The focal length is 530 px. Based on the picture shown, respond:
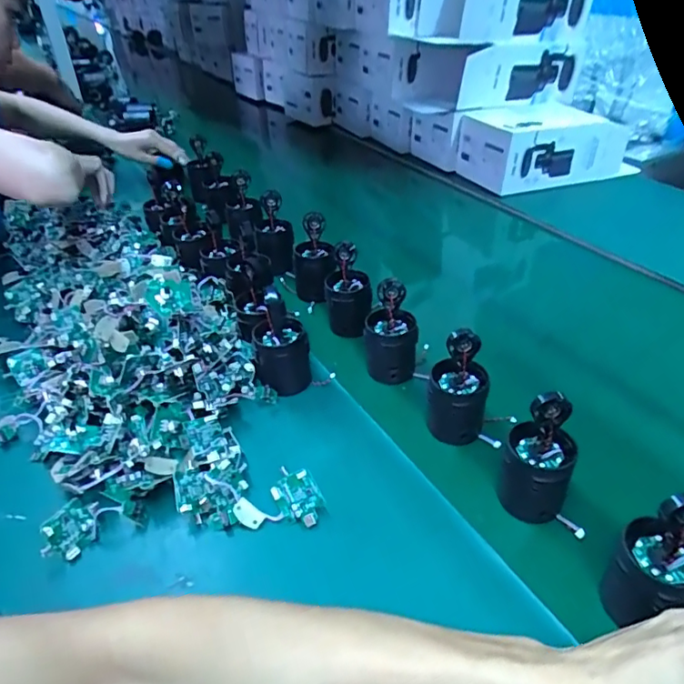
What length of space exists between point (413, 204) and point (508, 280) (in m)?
0.29

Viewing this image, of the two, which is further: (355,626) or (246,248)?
(246,248)

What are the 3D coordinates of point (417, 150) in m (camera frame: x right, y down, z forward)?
(0.169, -0.425, 1.177)

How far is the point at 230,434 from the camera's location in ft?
1.68

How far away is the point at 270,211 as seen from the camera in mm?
754

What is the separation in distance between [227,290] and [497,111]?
2.316 feet

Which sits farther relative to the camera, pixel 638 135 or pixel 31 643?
pixel 638 135

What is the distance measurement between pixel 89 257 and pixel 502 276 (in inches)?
34.22

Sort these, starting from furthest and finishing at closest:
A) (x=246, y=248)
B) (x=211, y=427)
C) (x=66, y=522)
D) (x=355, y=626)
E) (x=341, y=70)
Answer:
(x=341, y=70), (x=246, y=248), (x=211, y=427), (x=66, y=522), (x=355, y=626)

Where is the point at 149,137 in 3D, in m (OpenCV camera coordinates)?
(-0.390, -0.414, 1.074)

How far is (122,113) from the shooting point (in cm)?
139.6

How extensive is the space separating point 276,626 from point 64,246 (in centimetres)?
64.0

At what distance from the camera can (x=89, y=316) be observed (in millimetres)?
583

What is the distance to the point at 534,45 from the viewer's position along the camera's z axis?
1.03 metres

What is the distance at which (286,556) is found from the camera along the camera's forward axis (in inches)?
17.18

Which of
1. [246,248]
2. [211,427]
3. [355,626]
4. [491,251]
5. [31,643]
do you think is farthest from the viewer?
[491,251]

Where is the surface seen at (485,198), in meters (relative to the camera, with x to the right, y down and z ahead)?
(0.273, -0.273, 1.010)

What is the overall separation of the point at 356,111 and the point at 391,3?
0.982 ft

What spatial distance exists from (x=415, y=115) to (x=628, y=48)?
846mm

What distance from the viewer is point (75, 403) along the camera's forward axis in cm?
50.6

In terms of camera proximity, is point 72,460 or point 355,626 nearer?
point 355,626

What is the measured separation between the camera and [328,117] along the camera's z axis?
1.41 m

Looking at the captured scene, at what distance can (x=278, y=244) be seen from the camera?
2.454 feet
